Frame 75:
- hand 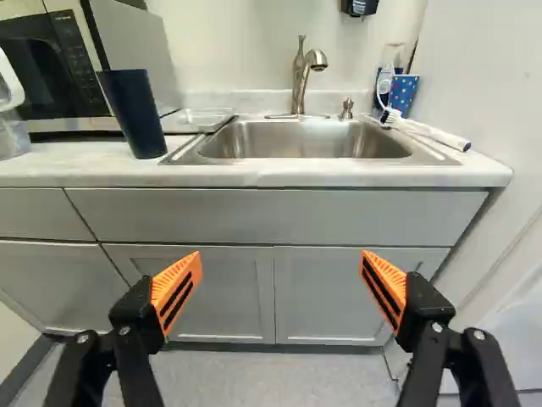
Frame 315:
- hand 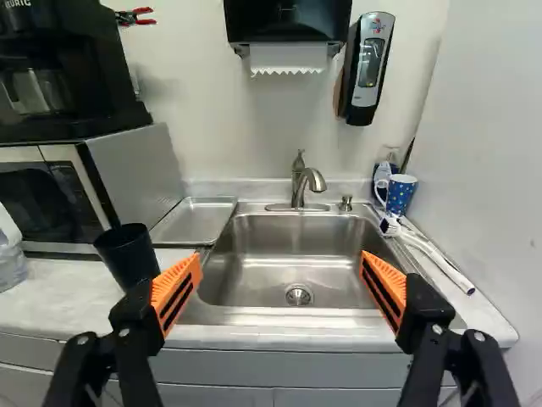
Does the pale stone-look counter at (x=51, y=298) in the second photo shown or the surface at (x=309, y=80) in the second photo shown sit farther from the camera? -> The surface at (x=309, y=80) in the second photo shown, I'd say.
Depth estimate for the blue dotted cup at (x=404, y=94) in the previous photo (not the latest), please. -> That's 691 millimetres.
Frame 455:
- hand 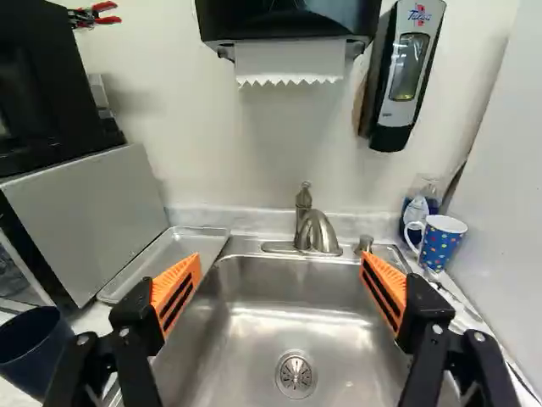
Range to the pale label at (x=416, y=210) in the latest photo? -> 581 millimetres or so.
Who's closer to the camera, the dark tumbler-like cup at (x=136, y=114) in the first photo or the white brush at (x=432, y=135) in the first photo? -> The dark tumbler-like cup is closer.
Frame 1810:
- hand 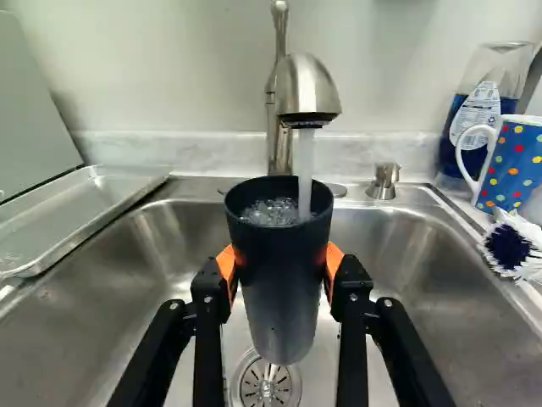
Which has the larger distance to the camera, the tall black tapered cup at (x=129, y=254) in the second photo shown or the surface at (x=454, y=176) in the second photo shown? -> The surface at (x=454, y=176) in the second photo shown, by depth.
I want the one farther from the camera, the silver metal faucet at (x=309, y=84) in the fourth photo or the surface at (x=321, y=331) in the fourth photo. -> the surface at (x=321, y=331) in the fourth photo
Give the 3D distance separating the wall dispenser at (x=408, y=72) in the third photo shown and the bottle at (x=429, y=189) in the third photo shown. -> Approximately 327 millimetres.
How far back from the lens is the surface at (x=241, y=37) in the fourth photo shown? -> About 369 millimetres from the camera.
